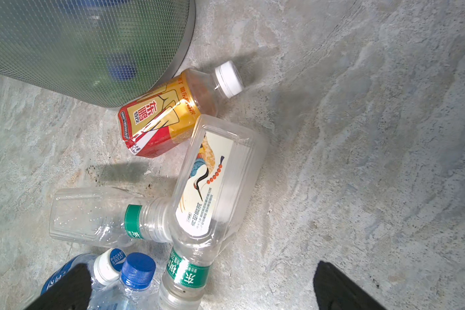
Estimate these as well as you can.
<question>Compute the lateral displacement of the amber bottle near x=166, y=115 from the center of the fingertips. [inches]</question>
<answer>Roughly 1.2 in to the left.</answer>
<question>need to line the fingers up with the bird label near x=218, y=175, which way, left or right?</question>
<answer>It's right for the bird label near x=218, y=175.</answer>
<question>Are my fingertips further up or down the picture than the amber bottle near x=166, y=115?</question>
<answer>The fingertips are further down in the picture.</answer>
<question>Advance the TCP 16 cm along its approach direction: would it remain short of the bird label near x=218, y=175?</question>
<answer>Nope</answer>
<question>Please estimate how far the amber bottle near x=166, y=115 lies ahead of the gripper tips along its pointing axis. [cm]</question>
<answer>About 14.6 cm.</answer>
